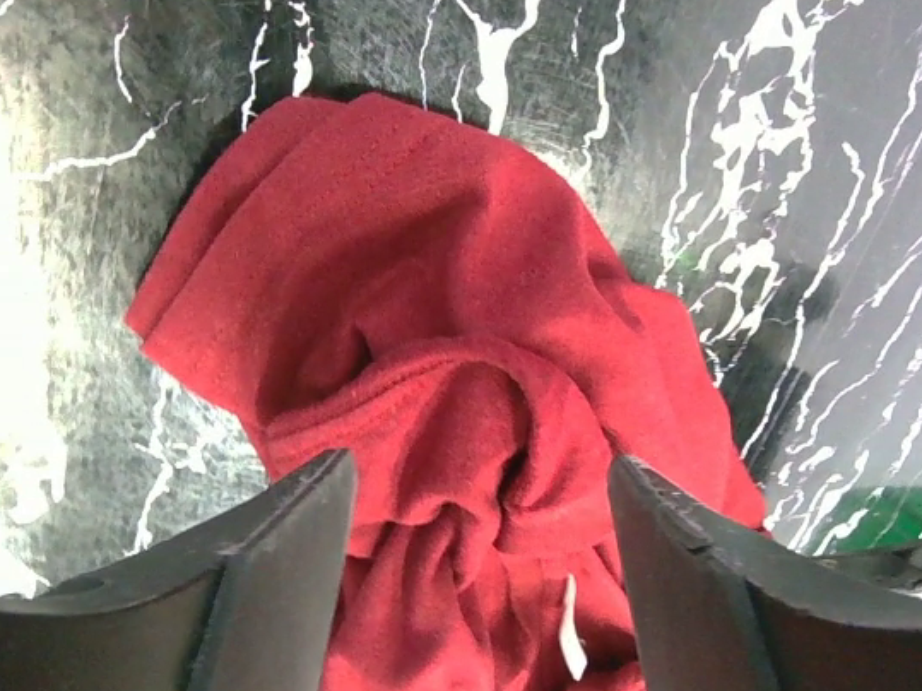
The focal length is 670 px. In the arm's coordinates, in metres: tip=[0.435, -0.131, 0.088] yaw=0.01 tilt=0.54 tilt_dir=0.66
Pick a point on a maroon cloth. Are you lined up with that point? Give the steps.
Maroon cloth: pixel (382, 284)
Going straight down, the gripper lands at: (431, 399)
Gap right in the image: about -0.003 m
Gap up in the image: about 0.021 m
Image right, in the arm's axes = (cos(yaw), sin(yaw)) = (cos(0.01), sin(0.01)) = (1.000, 0.010)
Image up, in the arm's axes = (-sin(yaw), cos(yaw)) = (-0.010, 1.000)
Move = gap right * image right + gap up * image up = -0.003 * (1.000, 0.010) + 0.021 * (-0.010, 1.000) = (-0.003, 0.021) m
Target = tip + move = (0.435, -0.131) + (-0.003, 0.021) = (0.432, -0.110) m
Length of the move = sqrt((-0.003)^2 + 0.021^2) = 0.021 m
Lined up (within 0.02 m)? 0.021 >= 0.02, so no
